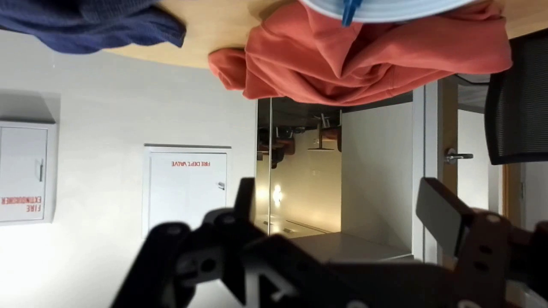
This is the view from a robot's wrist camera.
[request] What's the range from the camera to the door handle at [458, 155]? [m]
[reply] 1.64 meters
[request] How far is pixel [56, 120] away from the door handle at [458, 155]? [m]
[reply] 2.71 meters
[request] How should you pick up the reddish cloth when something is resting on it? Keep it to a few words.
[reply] Lift the white dish off first
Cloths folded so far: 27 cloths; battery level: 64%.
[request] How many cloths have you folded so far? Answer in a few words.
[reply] 27 cloths
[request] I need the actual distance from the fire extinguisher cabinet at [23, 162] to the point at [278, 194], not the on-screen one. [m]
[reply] 3.47 meters
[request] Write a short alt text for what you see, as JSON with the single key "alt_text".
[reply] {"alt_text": "Upside-down view of a table with red and navy cloths and a white dish, near a pale wall with fire cabinets"}
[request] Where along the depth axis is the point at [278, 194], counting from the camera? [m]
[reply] 5.12 meters
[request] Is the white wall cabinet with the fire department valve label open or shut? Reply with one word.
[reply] Shut
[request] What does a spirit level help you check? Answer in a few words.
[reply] Whether a surface is level
